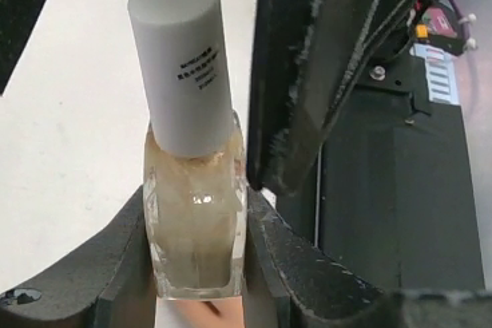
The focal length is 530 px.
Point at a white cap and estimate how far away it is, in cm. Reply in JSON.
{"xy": [174, 11], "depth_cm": 8.9}
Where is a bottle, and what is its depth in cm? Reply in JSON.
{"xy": [195, 188], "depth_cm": 11.1}
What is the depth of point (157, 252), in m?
0.12
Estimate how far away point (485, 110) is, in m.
0.50
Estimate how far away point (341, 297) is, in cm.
7.4
